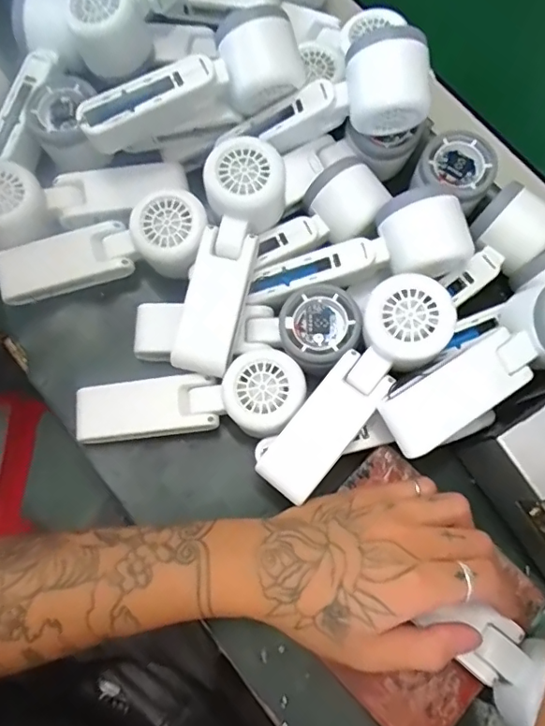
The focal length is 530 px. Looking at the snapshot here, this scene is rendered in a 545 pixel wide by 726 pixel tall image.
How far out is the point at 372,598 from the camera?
0.923 feet

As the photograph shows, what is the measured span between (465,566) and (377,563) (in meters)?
0.049

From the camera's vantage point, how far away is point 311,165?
1.425 ft

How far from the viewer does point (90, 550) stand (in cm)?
31.8

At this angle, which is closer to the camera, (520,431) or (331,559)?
(331,559)

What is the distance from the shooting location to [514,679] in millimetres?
316

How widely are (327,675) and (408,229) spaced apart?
0.315 m

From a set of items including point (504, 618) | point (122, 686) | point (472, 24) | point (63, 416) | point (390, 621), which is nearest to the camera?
point (390, 621)

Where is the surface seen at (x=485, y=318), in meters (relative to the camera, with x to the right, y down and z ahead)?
(0.158, -0.033, 0.394)

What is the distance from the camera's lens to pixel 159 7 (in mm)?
440

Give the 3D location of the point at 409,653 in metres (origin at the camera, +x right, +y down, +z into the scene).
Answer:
(0.075, 0.160, 0.293)

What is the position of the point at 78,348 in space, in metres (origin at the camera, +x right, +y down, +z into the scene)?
(-0.148, -0.011, 0.406)

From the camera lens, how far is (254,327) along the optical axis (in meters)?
0.399

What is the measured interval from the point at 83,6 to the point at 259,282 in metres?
0.260

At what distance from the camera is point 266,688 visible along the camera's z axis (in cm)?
35.9

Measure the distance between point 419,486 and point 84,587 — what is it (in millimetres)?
209

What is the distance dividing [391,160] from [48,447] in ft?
3.405

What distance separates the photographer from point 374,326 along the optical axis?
342 mm

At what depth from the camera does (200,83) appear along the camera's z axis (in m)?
0.381

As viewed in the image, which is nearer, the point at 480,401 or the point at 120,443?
the point at 480,401

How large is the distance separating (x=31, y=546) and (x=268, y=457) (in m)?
0.156

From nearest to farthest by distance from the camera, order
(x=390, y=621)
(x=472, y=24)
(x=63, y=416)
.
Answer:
1. (x=390, y=621)
2. (x=63, y=416)
3. (x=472, y=24)

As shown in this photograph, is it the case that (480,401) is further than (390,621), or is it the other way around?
(480,401)
